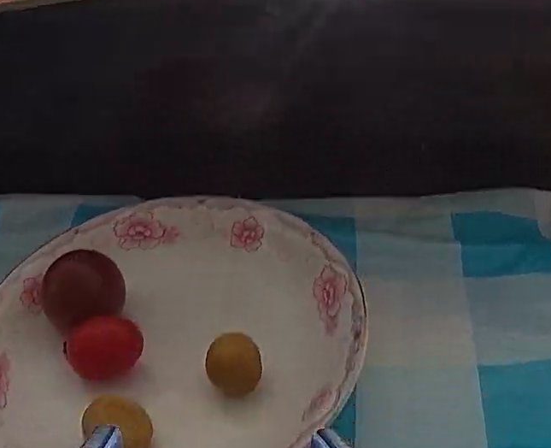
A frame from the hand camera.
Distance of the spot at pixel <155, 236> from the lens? 336 mm
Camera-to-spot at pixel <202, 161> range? 371 mm
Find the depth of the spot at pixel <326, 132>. 352 mm
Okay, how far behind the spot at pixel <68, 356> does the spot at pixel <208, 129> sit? 89 mm
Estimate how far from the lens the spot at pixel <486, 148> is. 350 mm
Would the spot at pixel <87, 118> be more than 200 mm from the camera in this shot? Yes
